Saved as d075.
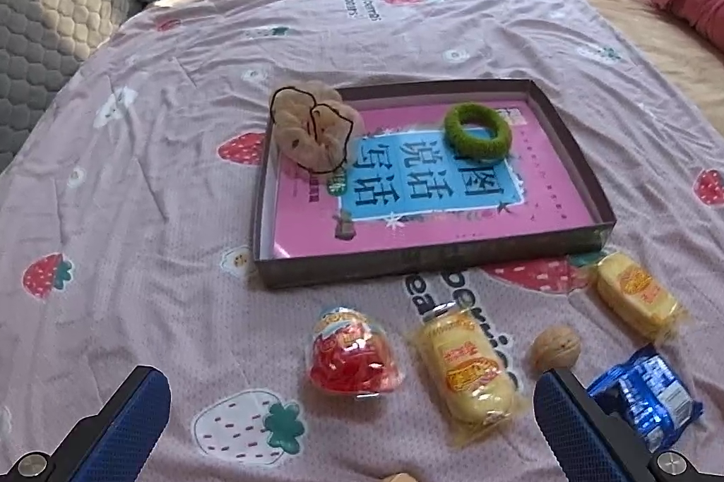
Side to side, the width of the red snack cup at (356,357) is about five centimetres.
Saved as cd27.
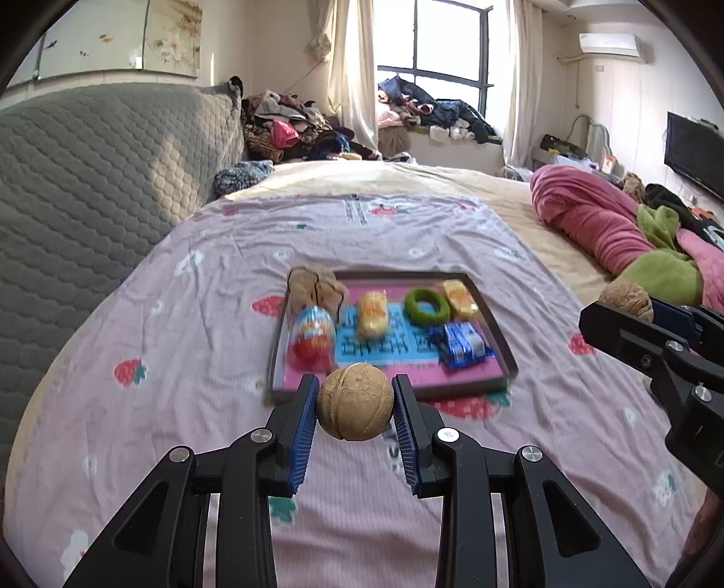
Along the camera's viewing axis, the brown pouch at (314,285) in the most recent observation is forty-one centimetres out.
